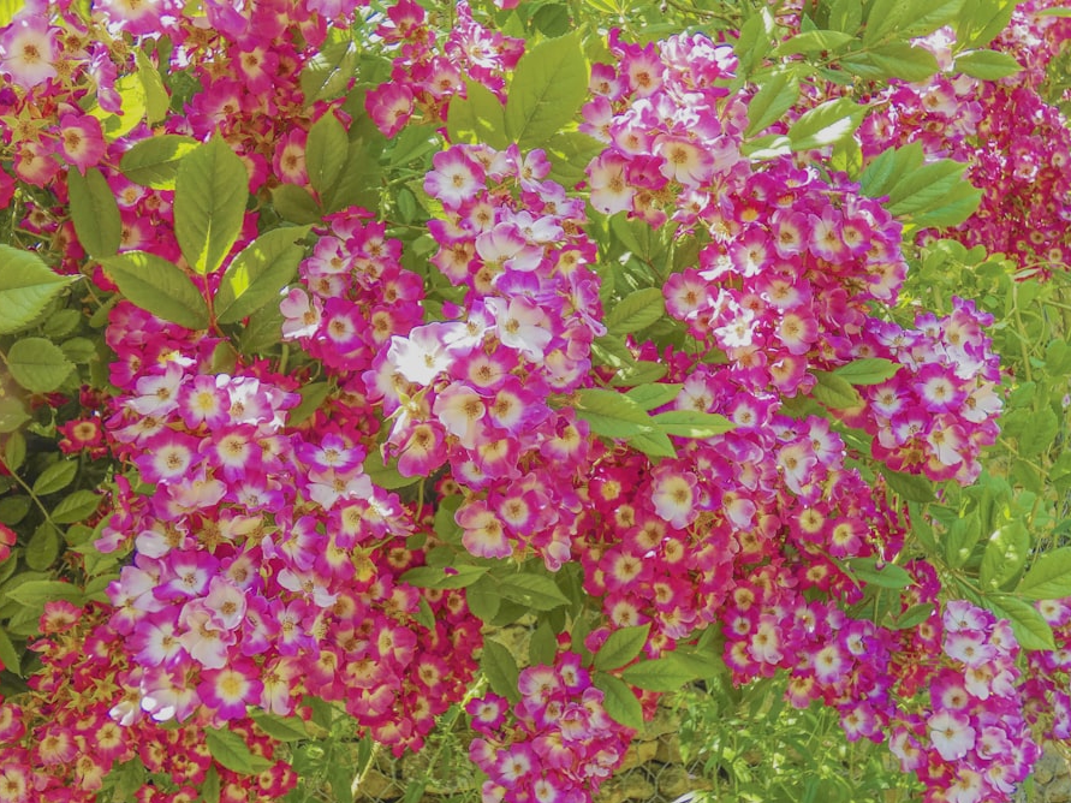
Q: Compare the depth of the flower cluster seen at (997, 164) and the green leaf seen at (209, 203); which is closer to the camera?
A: the green leaf
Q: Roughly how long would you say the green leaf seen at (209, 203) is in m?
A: approximately 0.060 m
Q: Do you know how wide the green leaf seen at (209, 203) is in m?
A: approximately 0.030 m
